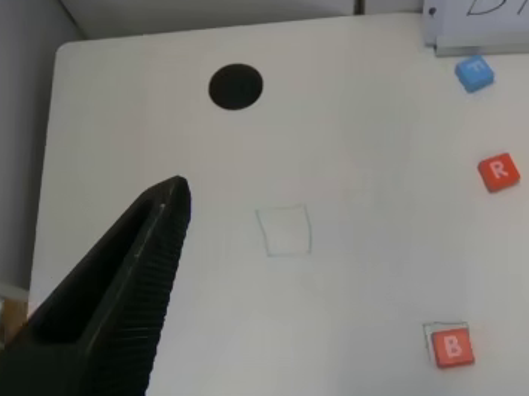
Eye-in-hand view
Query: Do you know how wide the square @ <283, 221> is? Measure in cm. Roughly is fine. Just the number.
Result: 5
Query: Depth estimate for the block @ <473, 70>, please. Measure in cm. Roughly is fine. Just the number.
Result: 50
